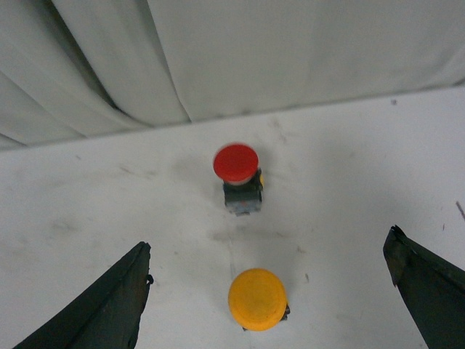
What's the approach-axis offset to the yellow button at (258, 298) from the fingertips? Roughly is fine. 0.05 m
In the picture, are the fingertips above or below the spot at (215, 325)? above
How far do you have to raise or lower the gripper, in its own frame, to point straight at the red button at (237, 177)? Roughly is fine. 0.05 m down
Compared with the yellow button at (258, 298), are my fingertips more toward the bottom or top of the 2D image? top
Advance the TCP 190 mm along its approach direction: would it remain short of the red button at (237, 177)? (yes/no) no
